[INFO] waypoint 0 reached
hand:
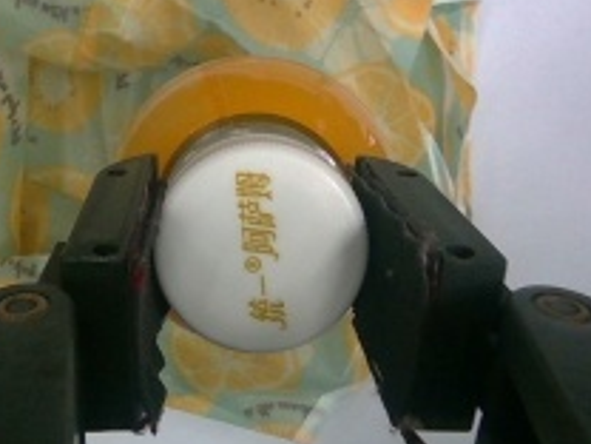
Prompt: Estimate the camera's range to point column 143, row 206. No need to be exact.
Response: 9 centimetres

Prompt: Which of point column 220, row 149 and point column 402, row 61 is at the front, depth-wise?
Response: point column 220, row 149

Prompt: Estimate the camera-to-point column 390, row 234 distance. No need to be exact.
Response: 9 centimetres

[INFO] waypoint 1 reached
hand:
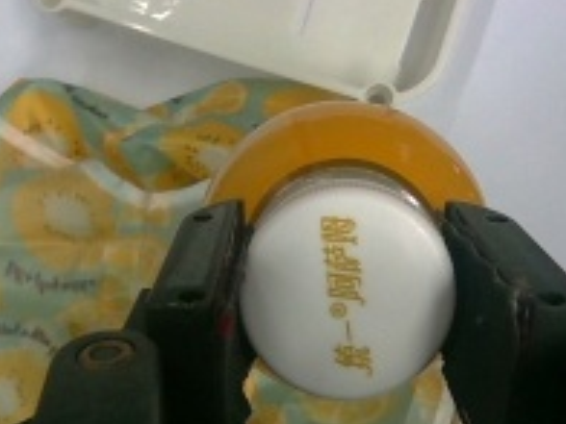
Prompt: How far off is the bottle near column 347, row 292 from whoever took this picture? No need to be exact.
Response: 9 centimetres

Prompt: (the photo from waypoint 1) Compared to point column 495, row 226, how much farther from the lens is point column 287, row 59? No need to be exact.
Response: 23 centimetres

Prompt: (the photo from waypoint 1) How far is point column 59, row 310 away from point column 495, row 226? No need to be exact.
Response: 22 centimetres

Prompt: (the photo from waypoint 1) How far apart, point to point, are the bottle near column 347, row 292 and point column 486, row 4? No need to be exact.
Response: 27 centimetres

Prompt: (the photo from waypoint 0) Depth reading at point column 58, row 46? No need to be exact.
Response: 21 centimetres

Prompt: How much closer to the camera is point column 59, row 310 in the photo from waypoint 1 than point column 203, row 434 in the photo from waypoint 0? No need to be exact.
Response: 5 centimetres

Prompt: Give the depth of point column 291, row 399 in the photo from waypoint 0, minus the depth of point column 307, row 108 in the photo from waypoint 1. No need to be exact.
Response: 13 centimetres

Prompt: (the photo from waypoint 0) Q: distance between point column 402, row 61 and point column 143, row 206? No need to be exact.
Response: 16 centimetres

